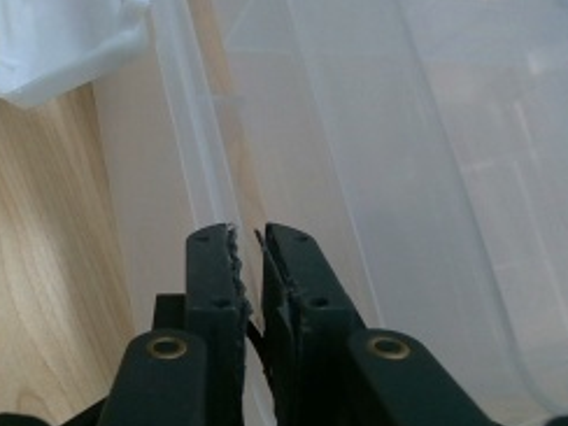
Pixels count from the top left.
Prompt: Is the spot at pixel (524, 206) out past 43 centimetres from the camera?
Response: nope

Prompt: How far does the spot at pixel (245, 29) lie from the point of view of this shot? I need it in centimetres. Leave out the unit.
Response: 24.5

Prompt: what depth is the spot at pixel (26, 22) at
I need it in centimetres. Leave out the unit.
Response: 12.8

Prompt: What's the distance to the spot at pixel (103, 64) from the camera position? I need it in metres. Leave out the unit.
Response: 0.120

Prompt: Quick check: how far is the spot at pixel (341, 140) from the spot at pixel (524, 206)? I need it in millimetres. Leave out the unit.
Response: 104

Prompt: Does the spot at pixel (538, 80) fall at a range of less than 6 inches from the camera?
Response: nope

